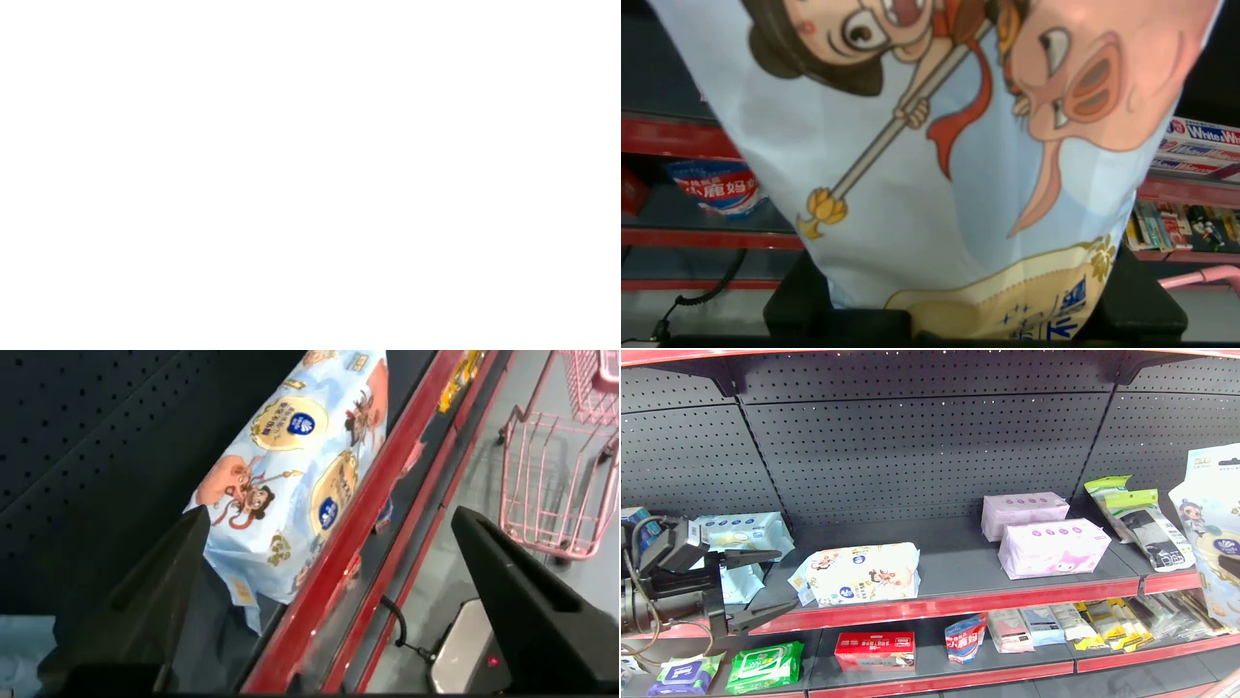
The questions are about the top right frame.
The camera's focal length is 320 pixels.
Prompt: whats closer to the camera the shelf at column 669, row 135 or the spot at column 1196, row 309
Response: The shelf at column 669, row 135

Prompt: distance from the spot at column 1196, row 309 to the shelf at column 669, row 135?
Response: 182.0 centimeters

Prompt: Camera distance of the spot at column 1187, row 222?
Response: 104.4 centimeters

Prompt: How much distance separates the camera from the spot at column 735, row 324?
Response: 98.3 centimeters

Prompt: What distance separates the spot at column 1217, row 319 from the camera?
Response: 132.3 centimeters

Prompt: The spot at column 1171, row 229 is less than 40 centimeters from camera, true? (yes/no)
Response: No

Prompt: Tell me the distance from the viewpoint to the spot at column 646, row 200.
Response: 66.4 centimeters

Prompt: What's the depth to the spot at column 1215, row 313?
Response: 133.4 centimeters

